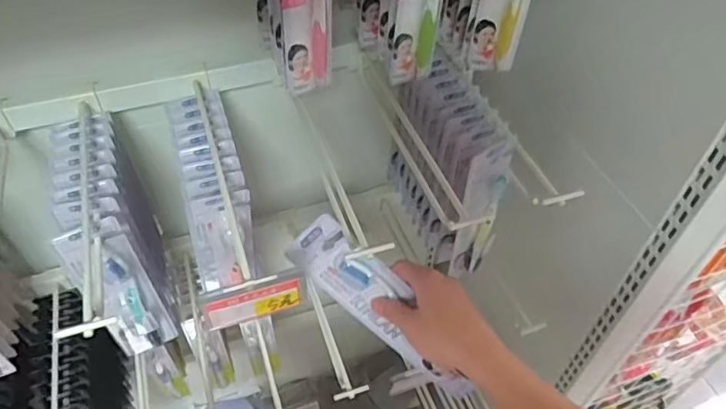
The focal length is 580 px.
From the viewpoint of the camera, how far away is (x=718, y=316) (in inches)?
39.99

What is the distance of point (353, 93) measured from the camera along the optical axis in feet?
2.41

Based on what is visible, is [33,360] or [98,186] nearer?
[98,186]

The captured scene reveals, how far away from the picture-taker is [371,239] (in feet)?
2.96

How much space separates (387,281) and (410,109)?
0.793 feet

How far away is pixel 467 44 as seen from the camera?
0.55 meters

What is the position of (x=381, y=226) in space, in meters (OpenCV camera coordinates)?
(0.028, 0.034, 0.886)

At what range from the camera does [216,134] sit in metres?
0.57

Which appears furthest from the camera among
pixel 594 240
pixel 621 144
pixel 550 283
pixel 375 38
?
pixel 550 283

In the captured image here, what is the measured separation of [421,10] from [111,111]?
33.8cm

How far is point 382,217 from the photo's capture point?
0.88 m

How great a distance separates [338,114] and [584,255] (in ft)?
1.21

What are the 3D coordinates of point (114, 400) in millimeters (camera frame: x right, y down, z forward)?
(-347, 274, 807)

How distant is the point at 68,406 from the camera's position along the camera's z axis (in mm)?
677

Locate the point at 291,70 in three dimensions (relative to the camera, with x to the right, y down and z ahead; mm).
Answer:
(-63, -118, 509)

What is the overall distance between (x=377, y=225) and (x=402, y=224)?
0.06 metres

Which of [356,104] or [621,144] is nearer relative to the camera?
[621,144]

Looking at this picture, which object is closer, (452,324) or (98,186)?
(452,324)

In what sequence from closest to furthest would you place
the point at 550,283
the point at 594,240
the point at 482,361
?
the point at 482,361 → the point at 594,240 → the point at 550,283

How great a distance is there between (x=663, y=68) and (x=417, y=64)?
0.25 meters

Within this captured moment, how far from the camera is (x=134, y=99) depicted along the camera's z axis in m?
0.61

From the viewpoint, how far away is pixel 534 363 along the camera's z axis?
0.86 metres

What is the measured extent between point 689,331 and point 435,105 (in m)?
0.69
